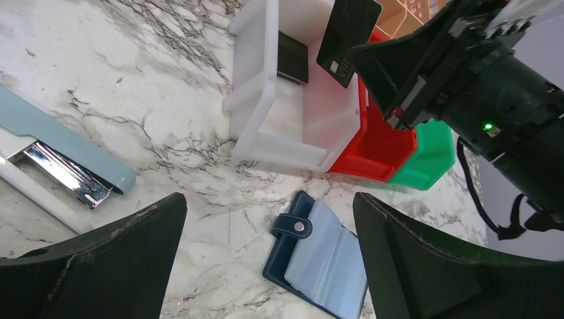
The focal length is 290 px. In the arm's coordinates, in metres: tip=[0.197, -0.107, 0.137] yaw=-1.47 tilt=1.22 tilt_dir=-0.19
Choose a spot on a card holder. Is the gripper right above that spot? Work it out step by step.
Card holder: at (326, 272)
Where the gripper would land: (181, 213)
Offset right in the picture ≈ 0.166 m
Offset up in the picture ≈ -0.060 m
Picture right, in the arm's axes = (cos(yaw), sin(yaw)) = (cos(-1.47), sin(-1.47)) = (0.101, -0.995)
Picture up, in the arm's axes = (-sin(yaw), cos(yaw)) = (0.995, 0.101)
Move = offset right * picture right + offset up * picture up = 0.166 * (0.101, -0.995) + (-0.060) * (0.995, 0.101) = (-0.043, -0.171) m
Target = tip + move = (0.197, -0.107) + (-0.043, -0.171) = (0.154, -0.278) m
Length of the move = sqrt((-0.043)^2 + (-0.171)^2) = 0.176 m
Lined up (within 0.02 m)? 0.176 >= 0.02, so no
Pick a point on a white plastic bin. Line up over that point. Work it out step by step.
White plastic bin: at (294, 127)
Where the gripper would land: (181, 213)
Offset right in the picture ≈ 0.127 m
Offset up in the picture ≈ 0.107 m
Picture right, in the arm's axes = (cos(yaw), sin(yaw)) = (cos(-1.47), sin(-1.47)) = (0.101, -0.995)
Picture up, in the arm's axes = (-sin(yaw), cos(yaw)) = (0.995, 0.101)
Move = offset right * picture right + offset up * picture up = 0.127 * (0.101, -0.995) + 0.107 * (0.995, 0.101) = (0.119, -0.116) m
Target = tip + move = (0.197, -0.107) + (0.119, -0.116) = (0.316, -0.223) m
Length of the move = sqrt(0.119^2 + (-0.116)^2) = 0.166 m
Lined up before the move (within 0.02 m)? 0.166 >= 0.02, so no
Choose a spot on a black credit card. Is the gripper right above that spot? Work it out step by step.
Black credit card: at (355, 13)
Where the gripper would land: (181, 213)
Offset right in the picture ≈ 0.102 m
Offset up in the picture ≈ 0.178 m
Picture right, in the arm's axes = (cos(yaw), sin(yaw)) = (cos(-1.47), sin(-1.47)) = (0.101, -0.995)
Picture up, in the arm's axes = (-sin(yaw), cos(yaw)) = (0.995, 0.101)
Move = offset right * picture right + offset up * picture up = 0.102 * (0.101, -0.995) + 0.178 * (0.995, 0.101) = (0.187, -0.084) m
Target = tip + move = (0.197, -0.107) + (0.187, -0.084) = (0.384, -0.191) m
Length of the move = sqrt(0.187^2 + (-0.084)^2) = 0.205 m
Lined up (within 0.02 m)? 0.205 >= 0.02, so no
